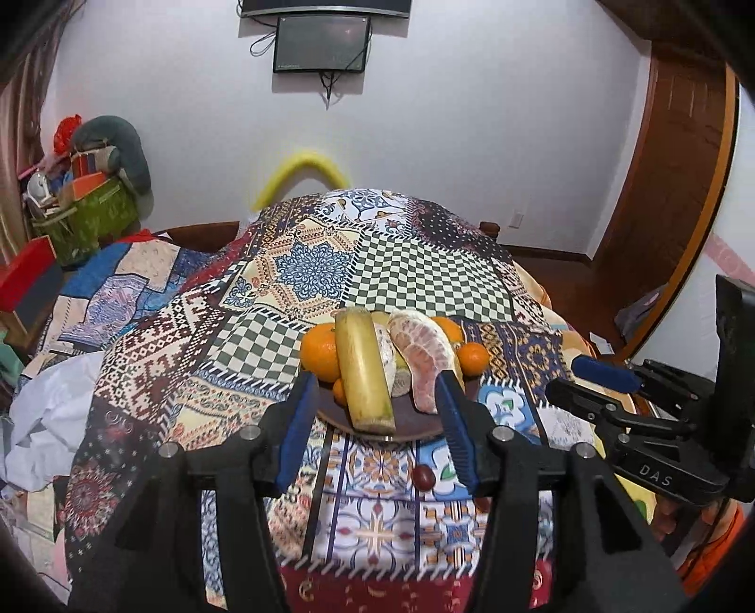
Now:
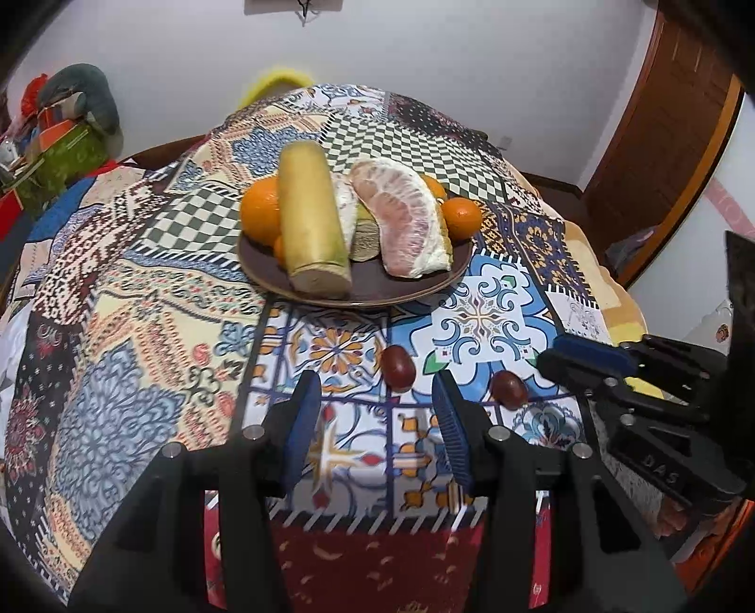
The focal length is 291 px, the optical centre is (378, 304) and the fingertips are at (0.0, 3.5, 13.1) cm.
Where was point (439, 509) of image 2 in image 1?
[448, 564]
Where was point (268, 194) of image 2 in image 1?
[328, 347]
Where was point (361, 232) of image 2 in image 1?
[398, 377]
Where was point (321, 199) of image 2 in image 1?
[375, 368]
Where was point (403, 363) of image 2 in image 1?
[427, 476]
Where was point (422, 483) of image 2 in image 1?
[437, 549]
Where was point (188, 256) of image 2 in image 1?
[257, 383]
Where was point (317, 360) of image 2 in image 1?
[368, 473]
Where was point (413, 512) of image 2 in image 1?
[431, 566]
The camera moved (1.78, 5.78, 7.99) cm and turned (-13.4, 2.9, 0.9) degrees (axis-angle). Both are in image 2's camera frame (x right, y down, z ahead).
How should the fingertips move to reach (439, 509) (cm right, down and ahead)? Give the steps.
Same point in image 1: (448, 564)
Lens distortion: too large to triangulate
Depth by eye ~ 11.5 cm
Right of the camera ~ 3.0 cm
Down from the camera ~ 10.1 cm
From the fingertips = (right, down, depth) - fingertips = (3.0, 10.1, 11.5) - (0.0, 3.5, 13.1) = (3.0, 6.6, -1.6) cm
Would closing now pinch that exact spot? no
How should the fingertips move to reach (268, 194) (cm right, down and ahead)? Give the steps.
Same point in image 1: (328, 347)
Lens distortion: too large to triangulate
Depth by eye ~ 19.3 cm
Right of the camera ~ -8.1 cm
Down from the camera ~ -8.1 cm
From the fingertips = (right, down, depth) - fingertips = (-8.1, -8.1, 19.3) - (0.0, 3.5, 13.1) = (-8.1, -11.6, 6.2) cm
Would closing now pinch that exact spot? no
